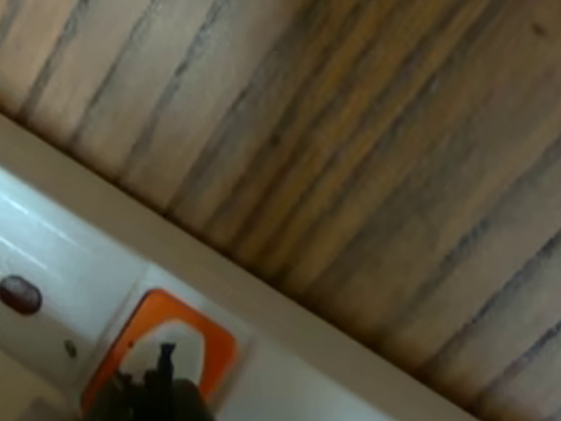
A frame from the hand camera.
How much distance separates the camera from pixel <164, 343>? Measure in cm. 10.4cm.
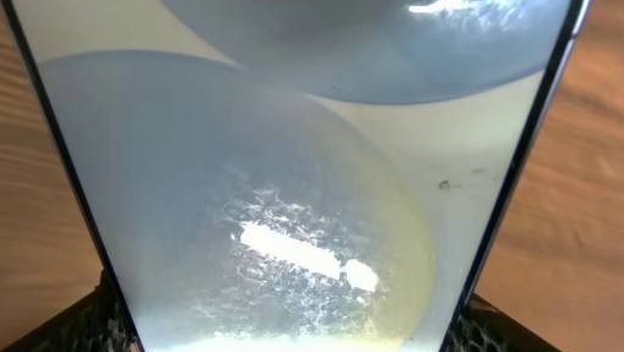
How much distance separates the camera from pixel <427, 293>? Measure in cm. 8.4cm.
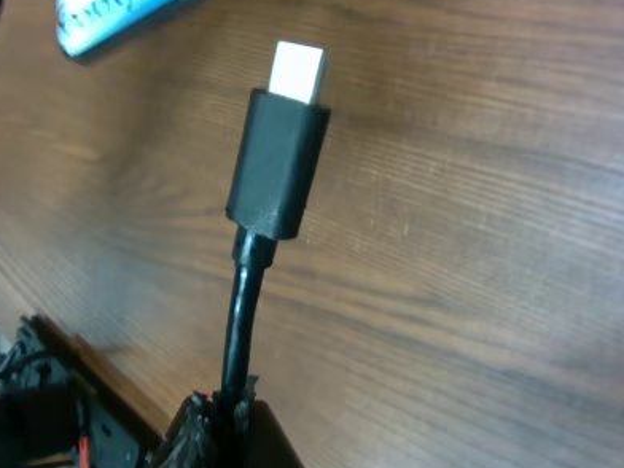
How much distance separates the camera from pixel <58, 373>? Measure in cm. 47.7cm.
